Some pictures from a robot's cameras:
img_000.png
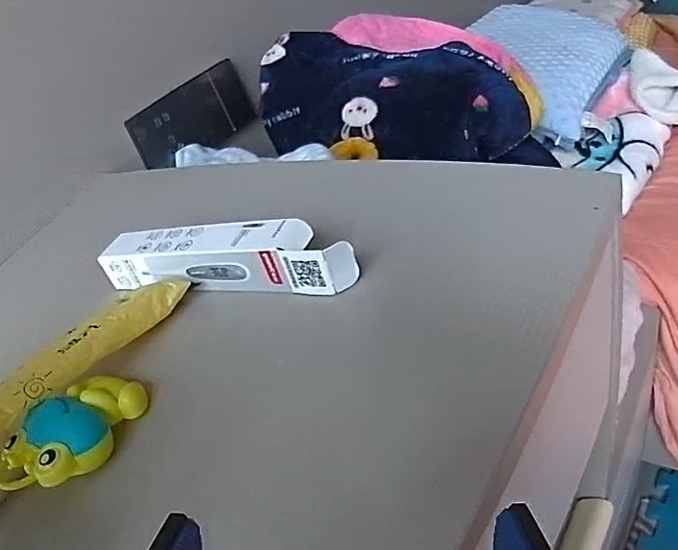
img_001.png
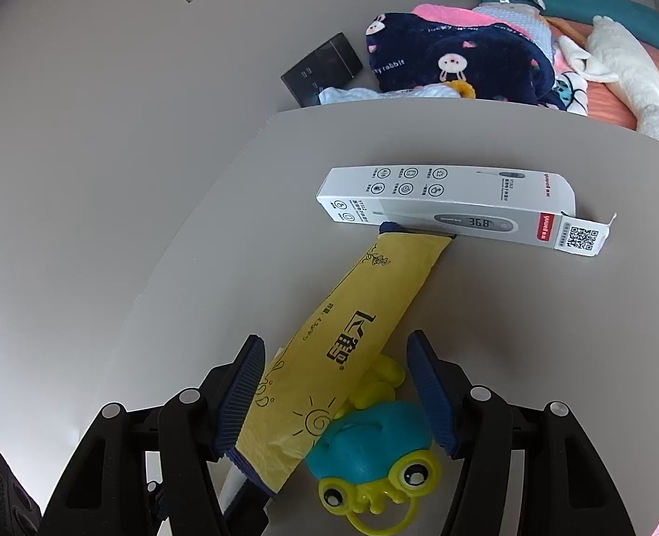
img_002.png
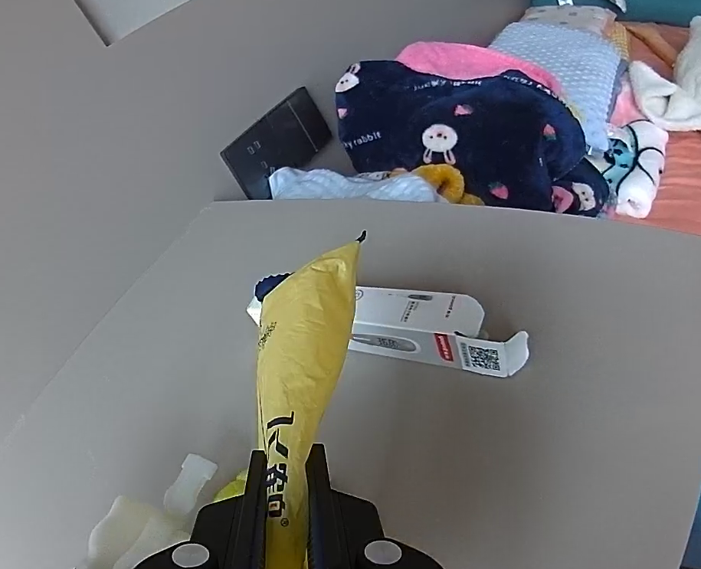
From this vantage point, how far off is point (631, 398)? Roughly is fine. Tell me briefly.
0.19 metres.
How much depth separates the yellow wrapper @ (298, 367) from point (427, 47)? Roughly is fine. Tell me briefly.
Looks like 0.45 metres.
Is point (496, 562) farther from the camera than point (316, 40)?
nope
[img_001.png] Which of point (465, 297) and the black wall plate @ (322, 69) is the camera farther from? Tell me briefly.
The black wall plate @ (322, 69).
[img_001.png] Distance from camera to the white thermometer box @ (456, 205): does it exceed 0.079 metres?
yep
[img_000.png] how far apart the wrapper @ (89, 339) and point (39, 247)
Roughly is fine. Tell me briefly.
Roughly 0.28 metres in a straight line.
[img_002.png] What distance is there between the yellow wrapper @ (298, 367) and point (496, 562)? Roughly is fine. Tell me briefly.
~0.12 metres
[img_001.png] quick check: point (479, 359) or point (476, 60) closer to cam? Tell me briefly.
Point (479, 359), it seems.
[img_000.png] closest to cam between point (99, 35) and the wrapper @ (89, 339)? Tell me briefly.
The wrapper @ (89, 339) is closest.
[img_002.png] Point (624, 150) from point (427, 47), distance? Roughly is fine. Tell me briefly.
It comes to 0.34 metres.
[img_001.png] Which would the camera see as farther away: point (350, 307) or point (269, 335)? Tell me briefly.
Point (269, 335) is more distant.
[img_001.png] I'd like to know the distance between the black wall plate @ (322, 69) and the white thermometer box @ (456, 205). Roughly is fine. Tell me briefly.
Estimated: 0.40 metres.
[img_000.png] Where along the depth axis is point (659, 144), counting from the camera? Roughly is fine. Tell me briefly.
Roughly 0.78 metres from the viewpoint.
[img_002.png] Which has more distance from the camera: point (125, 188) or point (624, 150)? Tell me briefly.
The farther one is point (624, 150).
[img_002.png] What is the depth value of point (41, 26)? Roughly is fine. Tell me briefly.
About 0.33 metres from the camera.
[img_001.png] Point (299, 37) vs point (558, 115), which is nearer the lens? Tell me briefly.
That's point (558, 115).
